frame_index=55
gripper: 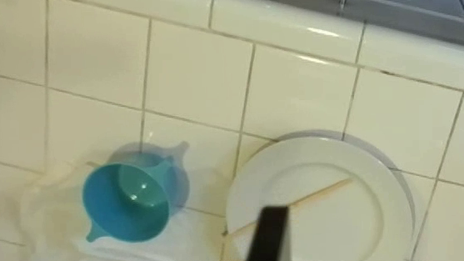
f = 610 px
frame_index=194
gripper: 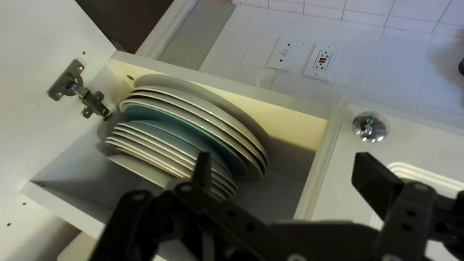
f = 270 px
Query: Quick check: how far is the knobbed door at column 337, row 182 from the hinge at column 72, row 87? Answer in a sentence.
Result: The hinge at column 72, row 87 lies at a distance from the knobbed door at column 337, row 182 of about 39.4 cm.
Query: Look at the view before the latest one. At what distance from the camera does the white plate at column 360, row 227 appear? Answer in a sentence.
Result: Relative to the camera, the white plate at column 360, row 227 sits at a depth of 67.7 cm.
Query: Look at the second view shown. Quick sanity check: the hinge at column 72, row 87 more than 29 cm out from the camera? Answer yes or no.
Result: Yes
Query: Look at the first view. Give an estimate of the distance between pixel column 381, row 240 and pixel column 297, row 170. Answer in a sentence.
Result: From pixel column 381, row 240 to pixel column 297, row 170 it is 12.5 cm.
